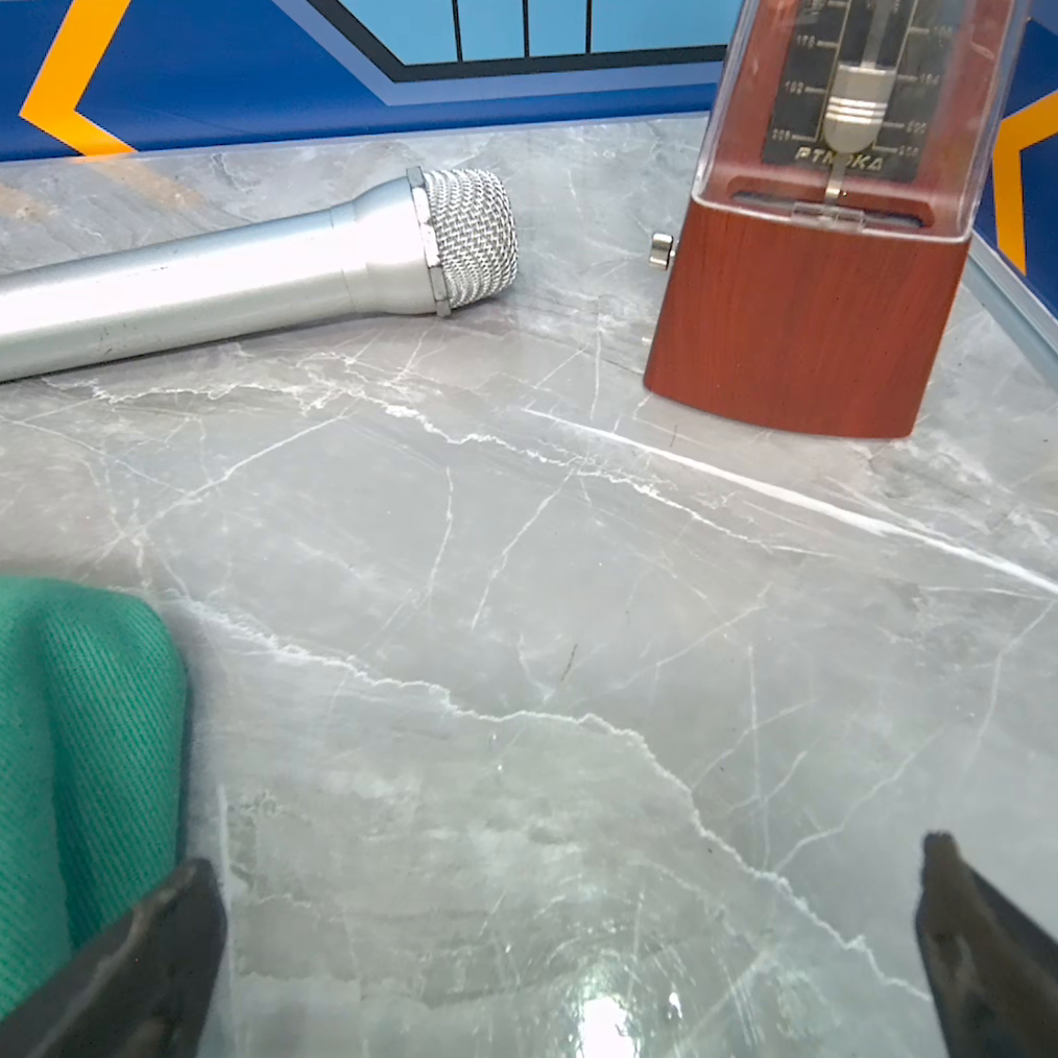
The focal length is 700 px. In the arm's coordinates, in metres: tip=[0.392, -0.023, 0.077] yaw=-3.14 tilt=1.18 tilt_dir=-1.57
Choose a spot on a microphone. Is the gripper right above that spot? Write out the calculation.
Microphone: pixel (415, 250)
Spot straight below the gripper: (572, 983)
Gap right in the image ≈ -0.058 m
Gap up in the image ≈ 0.196 m
Image right, in the arm's axes = (cos(yaw), sin(yaw)) = (cos(-3.14), sin(-3.14)) = (-1.000, -0.002)
Image up, in the arm's axes = (-sin(yaw), cos(yaw)) = (0.002, -1.000)
Move = gap right · image right + gap up · image up = -0.058 · (-1.000, -0.002) + 0.196 · (0.002, -1.000) = (0.058, -0.196) m
New position = tip + move = (0.392, -0.023) + (0.058, -0.196) = (0.450, -0.219) m
Length of the move = √(0.058² + (-0.196)²) = 0.204 m
Lined up (within 0.02 m)? 0.204 ≥ 0.02, so no
